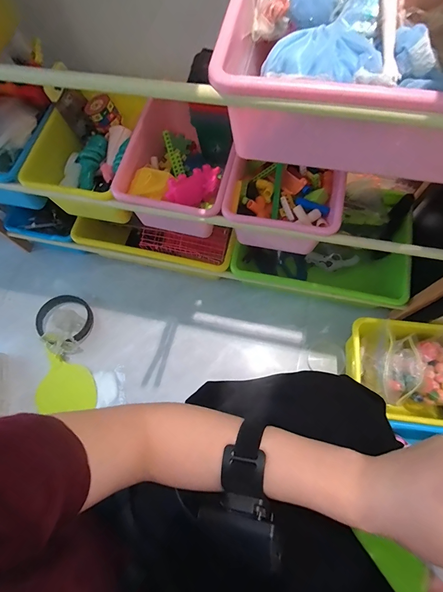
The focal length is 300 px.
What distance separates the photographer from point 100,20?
743mm

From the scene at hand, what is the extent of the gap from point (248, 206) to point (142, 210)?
18.8cm

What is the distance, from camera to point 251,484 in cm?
26.0

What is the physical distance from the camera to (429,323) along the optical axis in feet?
2.023

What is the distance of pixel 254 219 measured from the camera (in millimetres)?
499

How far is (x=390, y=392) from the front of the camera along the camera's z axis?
0.582 meters

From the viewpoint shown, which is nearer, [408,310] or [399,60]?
[399,60]

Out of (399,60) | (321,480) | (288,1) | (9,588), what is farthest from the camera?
(288,1)

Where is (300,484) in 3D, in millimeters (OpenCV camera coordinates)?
(61, 147, 236)

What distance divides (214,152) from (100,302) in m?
0.493

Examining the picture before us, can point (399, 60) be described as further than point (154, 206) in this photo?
No

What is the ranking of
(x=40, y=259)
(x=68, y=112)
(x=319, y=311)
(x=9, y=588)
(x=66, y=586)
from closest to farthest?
1. (x=9, y=588)
2. (x=66, y=586)
3. (x=68, y=112)
4. (x=319, y=311)
5. (x=40, y=259)

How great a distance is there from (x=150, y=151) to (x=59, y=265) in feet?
1.523

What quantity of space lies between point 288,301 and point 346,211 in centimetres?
25.5

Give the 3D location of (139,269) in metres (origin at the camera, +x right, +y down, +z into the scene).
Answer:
(-0.226, -0.072, 0.834)

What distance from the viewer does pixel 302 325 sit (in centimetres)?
76.0

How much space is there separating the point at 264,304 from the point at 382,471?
0.577 m

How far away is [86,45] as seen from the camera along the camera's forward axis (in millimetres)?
767

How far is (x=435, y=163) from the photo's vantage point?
34.9 cm

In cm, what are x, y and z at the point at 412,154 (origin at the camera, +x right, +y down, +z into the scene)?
(22.0, -16.4, 35.0)

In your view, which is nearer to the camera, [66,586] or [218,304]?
[66,586]

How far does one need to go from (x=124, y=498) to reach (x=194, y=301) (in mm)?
501

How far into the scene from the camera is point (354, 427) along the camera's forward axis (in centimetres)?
39.8
